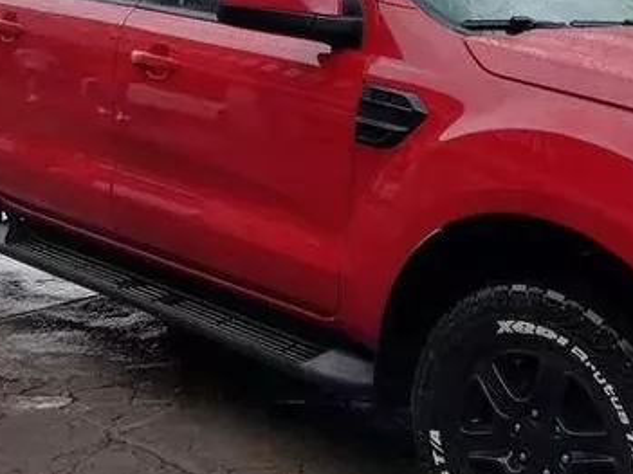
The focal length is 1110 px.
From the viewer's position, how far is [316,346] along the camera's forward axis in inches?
131

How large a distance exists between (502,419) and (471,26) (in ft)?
3.41

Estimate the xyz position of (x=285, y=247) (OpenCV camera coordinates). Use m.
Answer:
(-0.09, 0.03, 3.22)

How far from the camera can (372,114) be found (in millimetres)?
2906

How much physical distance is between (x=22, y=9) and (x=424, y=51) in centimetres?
195

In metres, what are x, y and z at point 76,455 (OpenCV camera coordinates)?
(-0.74, 0.68, 3.66)

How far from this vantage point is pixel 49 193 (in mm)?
4138

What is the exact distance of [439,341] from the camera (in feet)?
9.24

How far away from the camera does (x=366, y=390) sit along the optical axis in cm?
309

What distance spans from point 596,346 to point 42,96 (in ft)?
7.81

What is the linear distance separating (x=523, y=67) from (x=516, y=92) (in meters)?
0.07

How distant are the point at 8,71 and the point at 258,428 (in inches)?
64.0

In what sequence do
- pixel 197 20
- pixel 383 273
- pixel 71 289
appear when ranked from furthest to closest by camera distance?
1. pixel 71 289
2. pixel 197 20
3. pixel 383 273

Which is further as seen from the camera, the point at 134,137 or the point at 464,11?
the point at 134,137

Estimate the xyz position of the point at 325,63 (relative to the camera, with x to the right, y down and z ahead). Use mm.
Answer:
(24, -474, 3032)

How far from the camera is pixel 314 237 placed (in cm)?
313

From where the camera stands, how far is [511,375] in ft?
8.97

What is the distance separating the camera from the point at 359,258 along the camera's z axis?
9.84 feet

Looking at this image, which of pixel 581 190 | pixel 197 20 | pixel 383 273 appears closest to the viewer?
pixel 581 190

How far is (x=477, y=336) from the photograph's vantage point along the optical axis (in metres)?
2.72

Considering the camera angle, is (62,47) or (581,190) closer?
(581,190)

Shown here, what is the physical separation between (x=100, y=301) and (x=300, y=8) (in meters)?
2.64

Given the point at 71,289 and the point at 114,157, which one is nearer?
the point at 114,157
